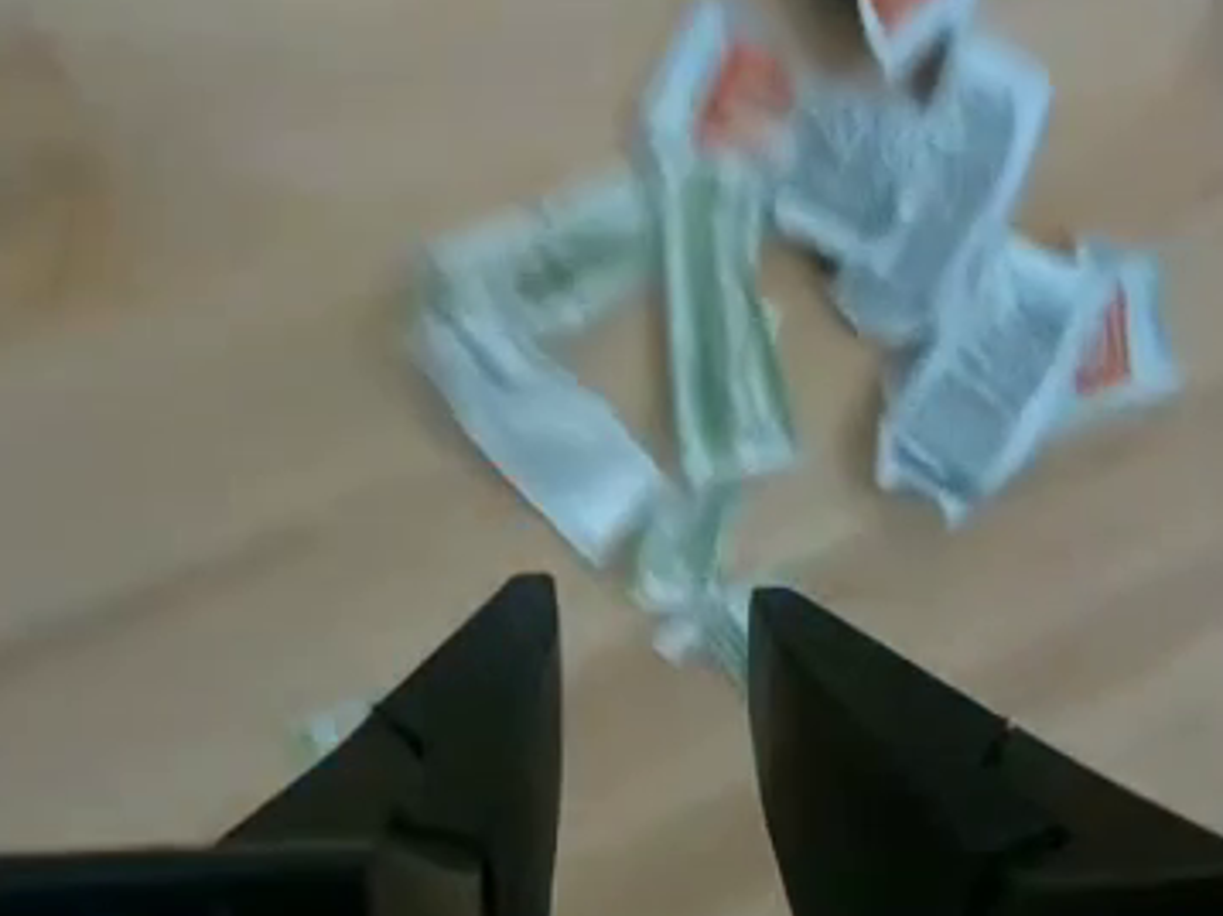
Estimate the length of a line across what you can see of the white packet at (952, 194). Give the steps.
True size: about 6.3 cm
Endpoints: (879, 339), (1023, 56)
Size in pixels = sqrt((1023 - 879)^2 + (339 - 56)^2) = 318 px
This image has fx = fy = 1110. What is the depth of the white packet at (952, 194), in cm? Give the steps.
Distance = focal length * true size / size in pixels = 1110 * 6.3 / 318 = 22.0 cm
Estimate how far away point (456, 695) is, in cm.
8.0
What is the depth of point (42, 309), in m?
0.166
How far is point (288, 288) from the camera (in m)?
0.178
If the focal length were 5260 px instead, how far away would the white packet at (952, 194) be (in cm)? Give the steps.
Distance = focal length * true size / size in pixels = 5260 * 6.3 / 318 = 104.2 cm
